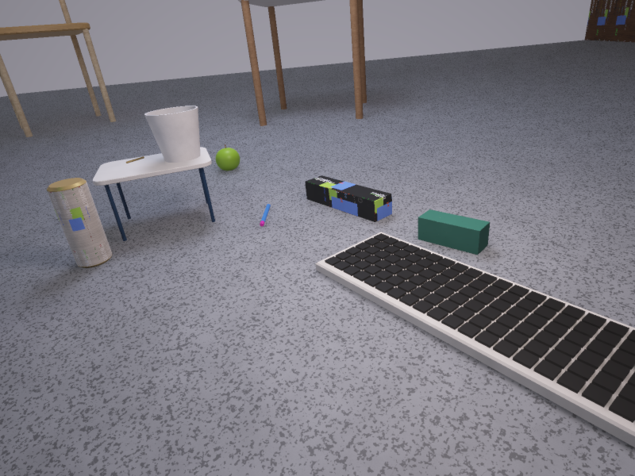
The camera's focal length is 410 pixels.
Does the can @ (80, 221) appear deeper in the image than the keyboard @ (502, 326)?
yes
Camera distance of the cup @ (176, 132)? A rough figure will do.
About 704 mm.
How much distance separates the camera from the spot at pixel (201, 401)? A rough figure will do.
Its depth is about 380 mm.
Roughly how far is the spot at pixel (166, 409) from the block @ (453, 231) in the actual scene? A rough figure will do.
It comes to 423 mm.
